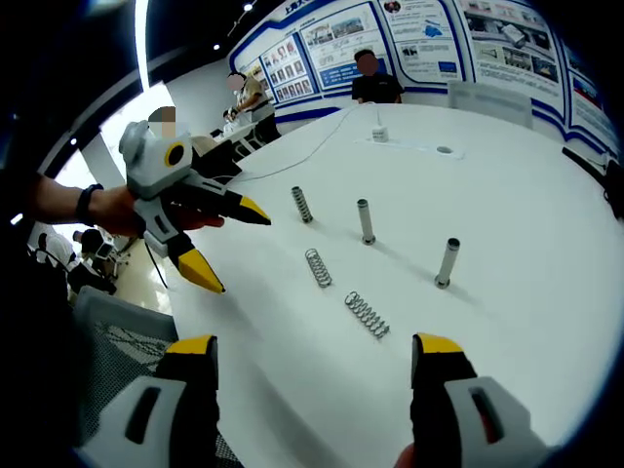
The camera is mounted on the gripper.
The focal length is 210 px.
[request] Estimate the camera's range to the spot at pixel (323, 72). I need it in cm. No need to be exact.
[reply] 204cm
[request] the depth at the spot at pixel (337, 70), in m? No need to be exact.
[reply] 1.90m
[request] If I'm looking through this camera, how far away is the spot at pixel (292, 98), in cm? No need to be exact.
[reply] 277cm
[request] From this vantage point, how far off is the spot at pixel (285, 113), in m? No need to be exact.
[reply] 3.16m
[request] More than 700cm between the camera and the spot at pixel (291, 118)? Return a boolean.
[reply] false
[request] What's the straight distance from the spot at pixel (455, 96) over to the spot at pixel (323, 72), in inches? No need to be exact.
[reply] 87in
